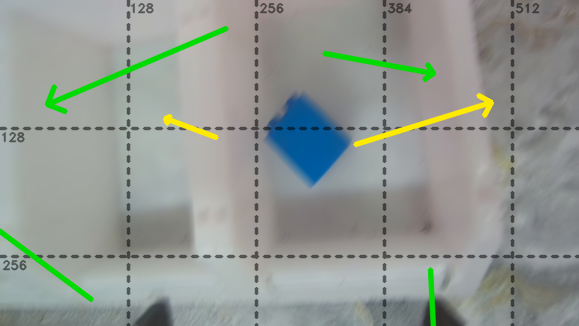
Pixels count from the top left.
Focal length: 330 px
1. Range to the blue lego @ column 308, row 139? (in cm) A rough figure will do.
19
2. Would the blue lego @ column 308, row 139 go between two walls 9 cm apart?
yep
